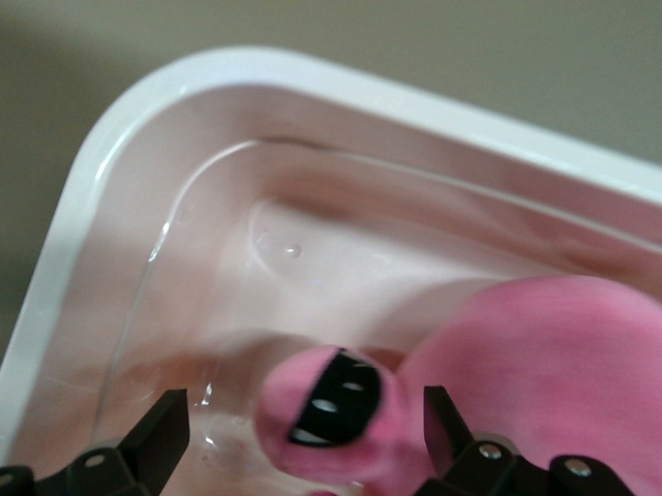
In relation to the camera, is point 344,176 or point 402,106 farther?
point 344,176

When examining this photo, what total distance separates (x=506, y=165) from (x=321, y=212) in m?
0.142

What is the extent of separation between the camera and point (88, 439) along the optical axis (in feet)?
0.503

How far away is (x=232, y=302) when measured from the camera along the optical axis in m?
0.255

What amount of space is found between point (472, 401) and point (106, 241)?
17.5cm

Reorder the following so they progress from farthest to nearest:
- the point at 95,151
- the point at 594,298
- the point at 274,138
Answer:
the point at 594,298 > the point at 274,138 > the point at 95,151

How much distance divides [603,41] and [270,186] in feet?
0.852

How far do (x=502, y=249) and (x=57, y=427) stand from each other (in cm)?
24.9

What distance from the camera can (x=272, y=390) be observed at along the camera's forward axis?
0.197 m

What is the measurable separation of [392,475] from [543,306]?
110 mm

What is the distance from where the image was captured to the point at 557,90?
0.280 metres

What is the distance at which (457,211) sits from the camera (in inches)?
8.15

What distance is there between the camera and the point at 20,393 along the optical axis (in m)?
0.124

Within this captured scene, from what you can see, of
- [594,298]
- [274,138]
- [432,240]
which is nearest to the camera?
[274,138]

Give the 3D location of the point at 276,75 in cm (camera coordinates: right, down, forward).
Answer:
(-1.8, -5.5, 12.6)

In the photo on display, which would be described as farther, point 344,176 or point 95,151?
point 344,176

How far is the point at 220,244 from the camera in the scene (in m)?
0.225

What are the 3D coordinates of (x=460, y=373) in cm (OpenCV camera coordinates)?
(6.4, 6.2, 19.9)

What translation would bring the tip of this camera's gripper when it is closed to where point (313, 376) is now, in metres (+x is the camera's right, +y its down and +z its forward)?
(0.001, 0.001, 0.028)

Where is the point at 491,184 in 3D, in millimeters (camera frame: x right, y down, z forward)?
(62, -26, 156)

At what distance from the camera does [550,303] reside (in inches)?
7.65

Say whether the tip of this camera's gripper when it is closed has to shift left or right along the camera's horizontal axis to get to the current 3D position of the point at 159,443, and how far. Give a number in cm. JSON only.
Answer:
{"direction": "left", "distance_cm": 4.4}

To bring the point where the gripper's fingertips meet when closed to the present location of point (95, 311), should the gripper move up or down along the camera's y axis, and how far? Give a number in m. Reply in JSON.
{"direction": "up", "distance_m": 0.038}

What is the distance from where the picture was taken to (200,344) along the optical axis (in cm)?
23.6

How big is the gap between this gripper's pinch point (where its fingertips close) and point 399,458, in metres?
0.064

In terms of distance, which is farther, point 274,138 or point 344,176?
point 344,176

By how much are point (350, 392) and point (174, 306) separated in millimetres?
92
